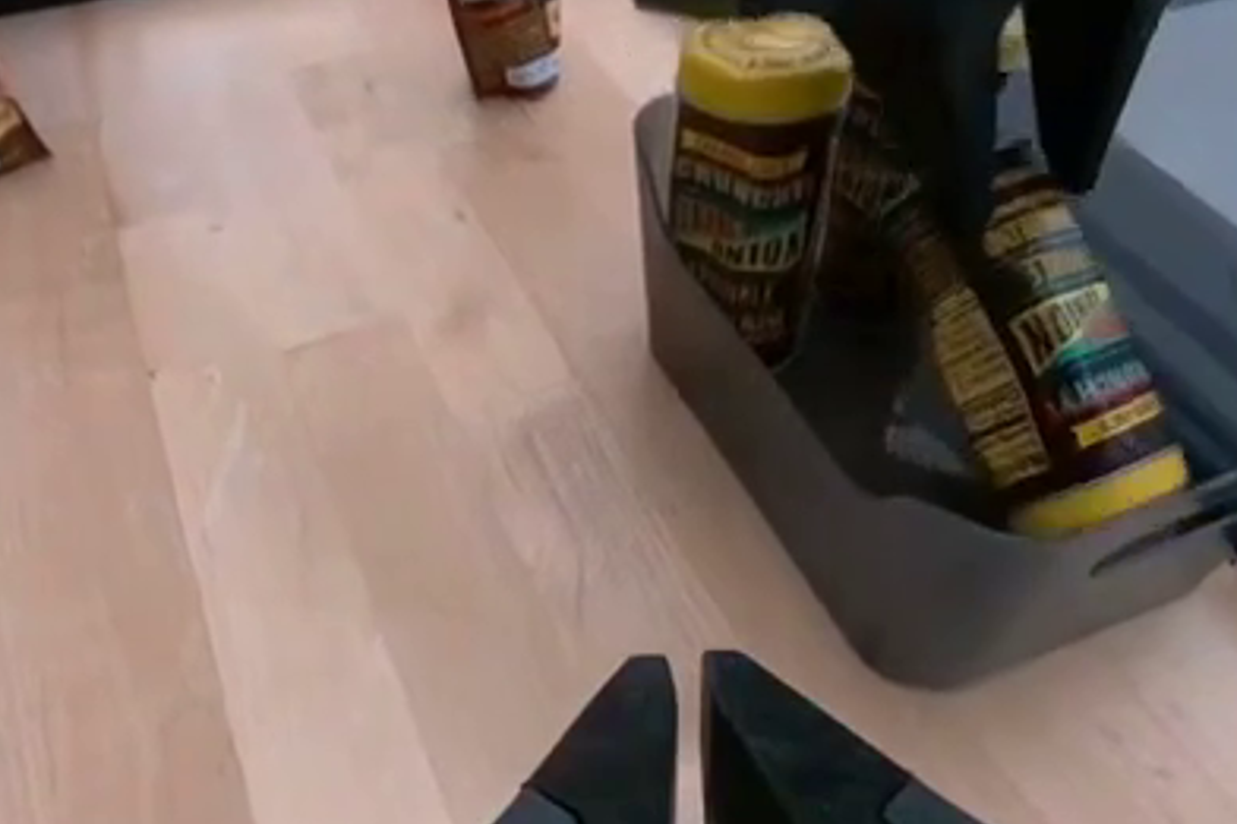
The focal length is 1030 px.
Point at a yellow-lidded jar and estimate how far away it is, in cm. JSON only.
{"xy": [762, 74], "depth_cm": 27.0}
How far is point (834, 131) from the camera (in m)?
0.29
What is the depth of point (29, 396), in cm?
35.7
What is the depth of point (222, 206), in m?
0.42
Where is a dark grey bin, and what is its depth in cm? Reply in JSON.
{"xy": [951, 595], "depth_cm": 24.4}
